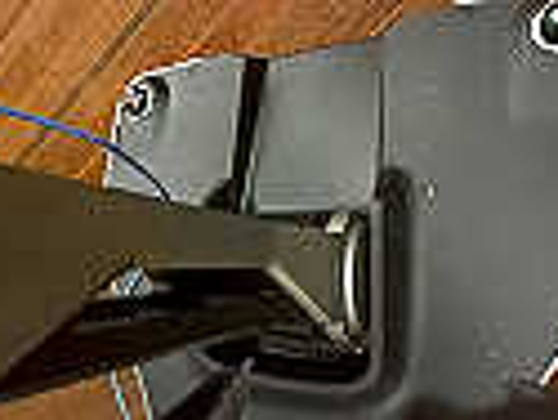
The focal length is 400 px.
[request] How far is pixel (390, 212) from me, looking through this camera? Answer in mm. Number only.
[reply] 395
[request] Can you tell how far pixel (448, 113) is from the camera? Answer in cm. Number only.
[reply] 39.8
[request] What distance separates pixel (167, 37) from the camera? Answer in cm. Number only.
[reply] 94.1
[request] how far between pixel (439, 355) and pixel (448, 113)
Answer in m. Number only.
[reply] 0.235
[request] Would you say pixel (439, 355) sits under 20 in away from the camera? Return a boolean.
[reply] true
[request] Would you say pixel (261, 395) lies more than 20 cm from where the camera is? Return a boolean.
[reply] true
